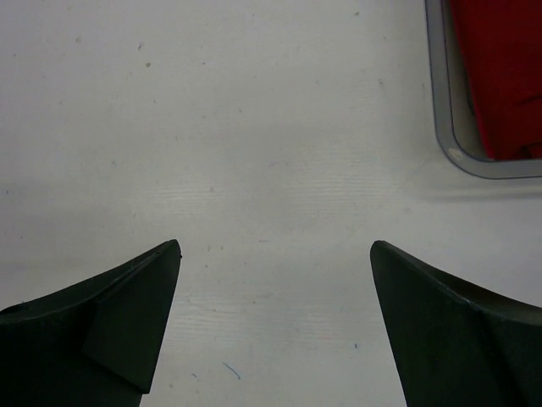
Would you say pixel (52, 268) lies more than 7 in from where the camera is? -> yes
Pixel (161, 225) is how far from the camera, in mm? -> 386 mm
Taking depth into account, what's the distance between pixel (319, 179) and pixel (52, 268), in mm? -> 347 mm
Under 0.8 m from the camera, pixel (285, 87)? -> yes
